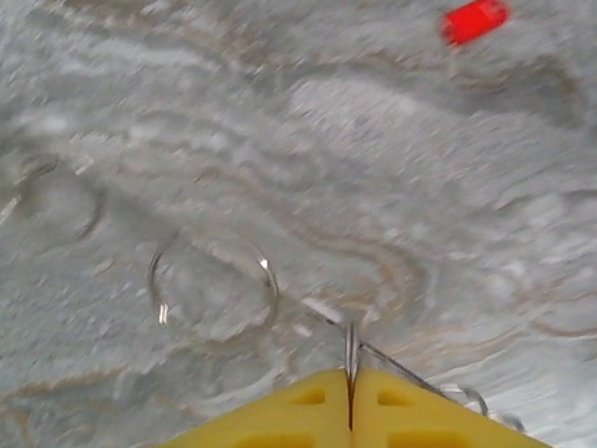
What's the extra depth of point (20, 83) beyond point (16, 354)?
[A] 1.9 in
[B] 3.4 in
[C] 10.4 in
[D] 5.9 in
Answer: A
Could you estimate how far point (483, 378) is from the camera?
[A] 15.5 in
[B] 9.9 in
[C] 6.3 in
[D] 24.3 in
Answer: B
In this picture, how far from the camera is point (578, 158)?
[A] 11.4 in
[B] 21.2 in
Answer: A
Distance from camera to point (438, 115): does it exceed 24 in?
[A] No
[B] Yes
Answer: A
Point (20, 83) is how far from point (485, 188)?
[A] 10.2 in
[B] 14.6 in
Answer: A
Point (578, 158) is how far from point (483, 378)?
[A] 2.4 in
[B] 5.2 in
[C] 1.1 in
Answer: B
How far is point (485, 188) from where the picture was taken?
[A] 15.9 in
[B] 11.2 in
[C] 7.8 in
[D] 22.7 in
Answer: B
